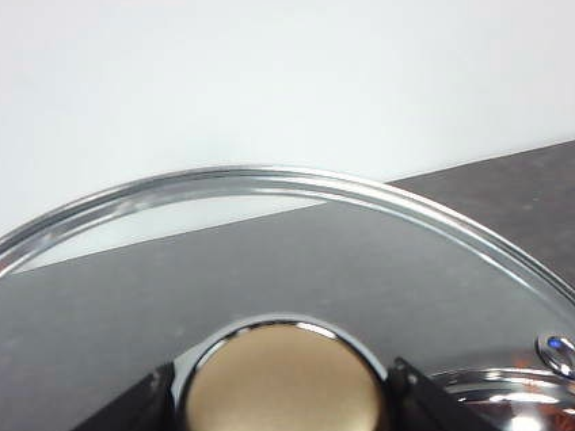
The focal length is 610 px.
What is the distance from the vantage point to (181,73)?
74.7 cm

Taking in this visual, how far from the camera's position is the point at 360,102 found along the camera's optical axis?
82.7 centimetres

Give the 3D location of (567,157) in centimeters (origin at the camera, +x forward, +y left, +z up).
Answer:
(93.4, -41.7, 8.5)

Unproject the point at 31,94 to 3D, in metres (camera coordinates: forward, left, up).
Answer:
(0.713, 0.291, 0.137)

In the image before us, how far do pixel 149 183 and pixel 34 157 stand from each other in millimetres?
585

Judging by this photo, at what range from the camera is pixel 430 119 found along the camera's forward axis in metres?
0.871

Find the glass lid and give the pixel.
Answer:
(244, 244)

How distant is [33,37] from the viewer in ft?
2.247

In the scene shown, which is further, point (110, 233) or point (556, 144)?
point (556, 144)

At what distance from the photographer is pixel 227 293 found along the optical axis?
0.728m

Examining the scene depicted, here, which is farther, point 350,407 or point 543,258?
point 543,258

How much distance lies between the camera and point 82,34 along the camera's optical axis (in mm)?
697

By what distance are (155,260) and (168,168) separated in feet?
0.398

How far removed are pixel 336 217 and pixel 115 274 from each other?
30.3 centimetres

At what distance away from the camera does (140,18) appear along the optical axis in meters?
0.705

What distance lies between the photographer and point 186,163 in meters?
0.806

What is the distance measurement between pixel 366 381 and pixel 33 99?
0.697 m

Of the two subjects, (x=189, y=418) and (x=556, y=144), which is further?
(x=556, y=144)
